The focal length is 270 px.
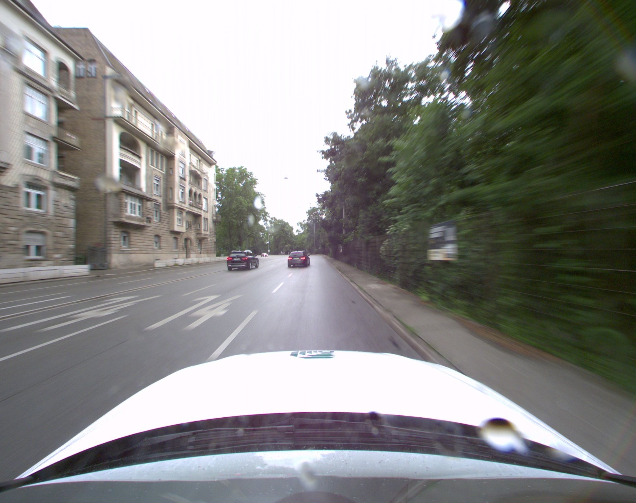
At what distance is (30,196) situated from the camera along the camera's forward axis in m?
18.4

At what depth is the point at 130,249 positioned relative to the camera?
2766 cm

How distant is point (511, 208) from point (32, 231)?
26787 millimetres

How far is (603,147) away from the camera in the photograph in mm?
3483

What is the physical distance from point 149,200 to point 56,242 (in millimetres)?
11284

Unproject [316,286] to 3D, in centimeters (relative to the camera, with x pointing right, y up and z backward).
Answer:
(-10, -143, -1104)

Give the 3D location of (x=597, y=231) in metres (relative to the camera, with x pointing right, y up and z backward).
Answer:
(3.23, 0.23, -3.24)

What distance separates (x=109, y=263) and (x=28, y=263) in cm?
749

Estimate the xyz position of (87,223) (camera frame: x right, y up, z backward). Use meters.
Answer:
(-22.30, 2.65, -25.13)

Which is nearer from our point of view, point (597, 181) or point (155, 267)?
point (597, 181)

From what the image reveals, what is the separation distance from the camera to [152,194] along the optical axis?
3172 cm

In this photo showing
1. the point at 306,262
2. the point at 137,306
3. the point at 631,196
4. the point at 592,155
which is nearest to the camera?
the point at 631,196

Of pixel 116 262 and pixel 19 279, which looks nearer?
pixel 19 279

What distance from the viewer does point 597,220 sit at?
286 cm

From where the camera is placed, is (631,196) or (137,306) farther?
(137,306)

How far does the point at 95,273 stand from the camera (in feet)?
69.5

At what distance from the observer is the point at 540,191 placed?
3613mm

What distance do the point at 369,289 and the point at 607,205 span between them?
6337 millimetres

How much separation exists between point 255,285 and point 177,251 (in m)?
30.6

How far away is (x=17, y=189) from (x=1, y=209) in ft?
5.57

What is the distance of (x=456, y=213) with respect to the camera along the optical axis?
8080 mm

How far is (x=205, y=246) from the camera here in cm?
4695

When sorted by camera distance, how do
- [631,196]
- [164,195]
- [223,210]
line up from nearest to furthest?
[631,196], [164,195], [223,210]
